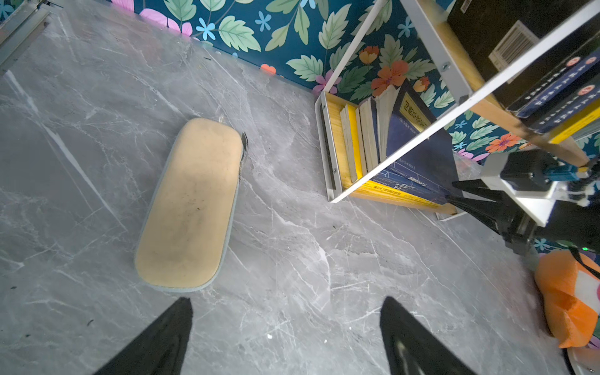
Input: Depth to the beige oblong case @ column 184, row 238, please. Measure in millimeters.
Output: I'd say 184 millimeters.
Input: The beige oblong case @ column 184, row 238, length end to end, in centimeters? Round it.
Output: I'd put the beige oblong case @ column 184, row 238 at 17 centimeters.
